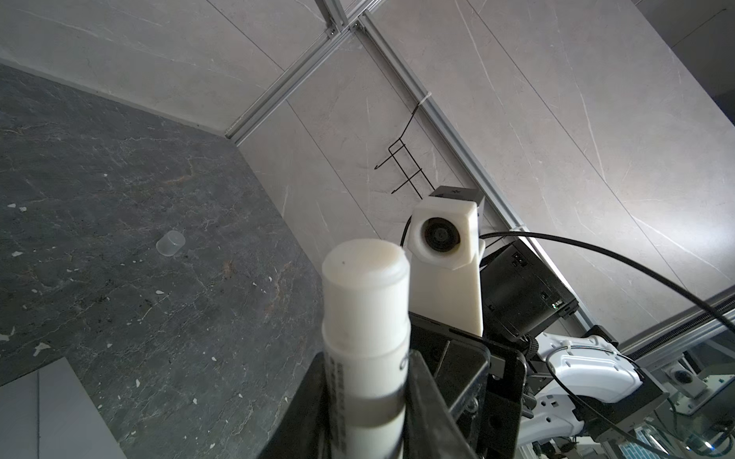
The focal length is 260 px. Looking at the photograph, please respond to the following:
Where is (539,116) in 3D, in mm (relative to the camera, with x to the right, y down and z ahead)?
(408, -251, 615)

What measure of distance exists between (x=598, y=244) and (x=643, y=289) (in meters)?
0.132

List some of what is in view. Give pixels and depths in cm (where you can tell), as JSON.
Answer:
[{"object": "small clear cap", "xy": [171, 243]}, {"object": "glue stick", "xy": [365, 307], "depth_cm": 6.3}]

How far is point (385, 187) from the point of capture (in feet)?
2.335

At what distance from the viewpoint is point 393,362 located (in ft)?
0.228

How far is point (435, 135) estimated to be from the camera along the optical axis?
67.0cm

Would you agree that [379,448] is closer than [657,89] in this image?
Yes

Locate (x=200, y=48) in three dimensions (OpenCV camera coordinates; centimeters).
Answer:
(-32.9, -33.4, 50.8)

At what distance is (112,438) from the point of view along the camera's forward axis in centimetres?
23.6

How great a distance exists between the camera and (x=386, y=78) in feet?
2.242

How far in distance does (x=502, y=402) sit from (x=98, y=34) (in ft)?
2.154

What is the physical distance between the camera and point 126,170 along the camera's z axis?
395 millimetres

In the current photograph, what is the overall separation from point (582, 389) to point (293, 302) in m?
0.471

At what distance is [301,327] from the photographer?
1.742 feet

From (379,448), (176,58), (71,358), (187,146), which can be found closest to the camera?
(379,448)

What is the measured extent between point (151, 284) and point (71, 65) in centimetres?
36.2

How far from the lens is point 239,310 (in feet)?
1.396

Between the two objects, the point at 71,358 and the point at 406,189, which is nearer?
the point at 71,358
